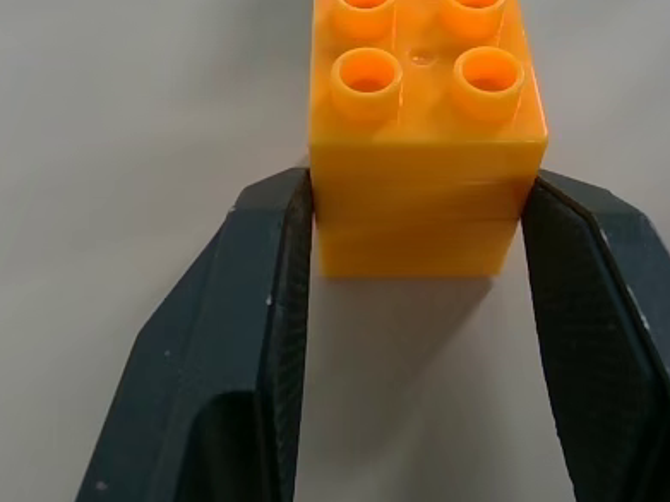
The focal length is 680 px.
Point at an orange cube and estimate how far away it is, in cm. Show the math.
Position in the image: (429, 137)
Opposite edges: (311, 124), (544, 124)
Apparent size = 544 - 311 = 233 px
True size: about 3.1 cm
Distance from the camera = focal length * true size / apparent size = 680 * 3.1 / 233 = 9.0 cm
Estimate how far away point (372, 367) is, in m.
0.10
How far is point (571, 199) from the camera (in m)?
0.09
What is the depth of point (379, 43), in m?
0.10
